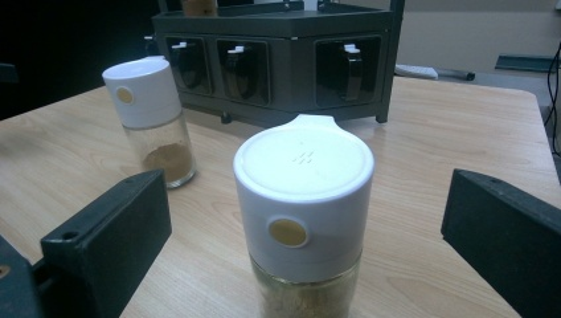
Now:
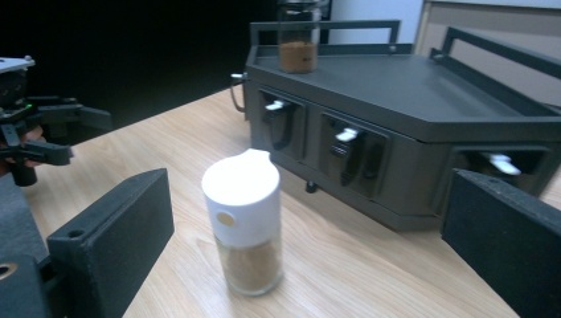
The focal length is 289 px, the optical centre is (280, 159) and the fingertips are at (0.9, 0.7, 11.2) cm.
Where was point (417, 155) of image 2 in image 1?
[289, 52]
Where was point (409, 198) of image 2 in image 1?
[294, 93]
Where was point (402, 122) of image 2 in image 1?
[273, 26]
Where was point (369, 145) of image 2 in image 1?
[259, 59]
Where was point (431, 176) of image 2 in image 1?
[305, 70]
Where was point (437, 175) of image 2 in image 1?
[308, 68]
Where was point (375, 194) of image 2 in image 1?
[269, 99]
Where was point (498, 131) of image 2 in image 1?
[343, 24]
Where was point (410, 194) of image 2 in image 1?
[294, 89]
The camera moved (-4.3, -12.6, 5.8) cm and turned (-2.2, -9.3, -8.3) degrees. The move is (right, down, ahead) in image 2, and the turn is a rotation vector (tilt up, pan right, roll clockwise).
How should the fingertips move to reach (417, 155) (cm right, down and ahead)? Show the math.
In image 1: (289, 52)
Lens distortion: small
Without the rotation = (289, 52) rotated by (2.2, 9.3, 8.3) degrees = (354, 43)
Shift in y = 43 − 155 = -112 px
Pixels from centre = 43 − 159 = -116 px
Depth = (focal length × move down − pixels from centre × move ahead) ÷ shift = (289 × (-12.6) − (-116) × 5.8) ÷ (-112) = (-3641.4 − (-672.8)) ÷ (-112) = -2968.6 ÷ (-112) = 26.5 cm
Right of the camera ≈ 12.7 cm
Down from the camera ≈ -0.3 cm
From the fingertips = (right, down, depth) − fingertips = (12.7, -0.3, 26.5) − (0.9, 0.7, 11.2) = (11.8, -1.0, 15.3) cm
Between the fingers? no
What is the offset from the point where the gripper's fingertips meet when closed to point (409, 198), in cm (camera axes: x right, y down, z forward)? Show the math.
In image 1: (294, 93)
Lens distortion: small
Without the rotation = (294, 93) rotated by (2.2, 9.3, 8.3) degrees = (353, 86)
Shift in y = 86 − 198 = -112 px
Pixels from centre = 86 − 159 = -73 px
Depth = (focal length × move down − pixels from centre × move ahead) ÷ shift = (289 × (-12.6) − (-73) × 5.8) ÷ (-112) = (-3641.4 − (-423.4)) ÷ (-112) = -3218 ÷ (-112) = 28.7 cm
Right of the camera = (x − centre x) × depth ÷ focal length = (409 − 280) × 28.7 ÷ 289 = 12.8 cm
Down from the camera = (y − centre y) × depth ÷ focal length = (198 − 159) × 28.7 ÷ 289 = 3.9 cm
From the fingertips = (right, down, depth) − fingertips = (12.8, 3.9, 28.7) − (0.9, 0.7, 11.2) = (11.9, 3.2, 17.5) cm
Between the fingers? no
